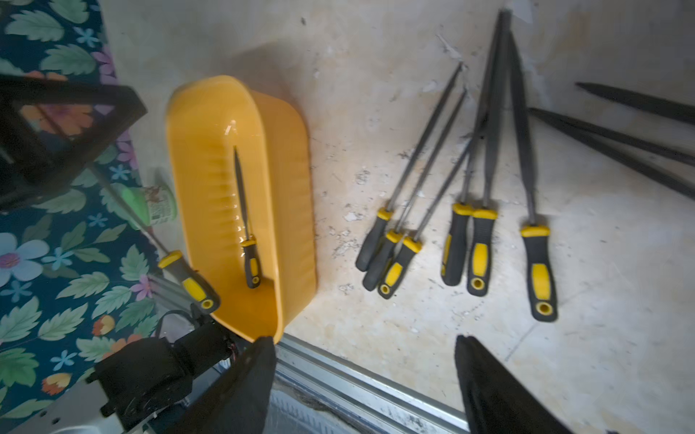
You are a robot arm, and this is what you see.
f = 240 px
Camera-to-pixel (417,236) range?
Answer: I'd say 8.1 in.
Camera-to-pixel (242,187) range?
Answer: I'd say 12.4 in.
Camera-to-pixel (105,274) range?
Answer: I'd say 20.3 in.
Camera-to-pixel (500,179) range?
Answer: I'd say 6.8 in.
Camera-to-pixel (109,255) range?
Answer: I'd say 20.2 in.
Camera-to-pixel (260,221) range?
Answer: I'd say 12.3 in.
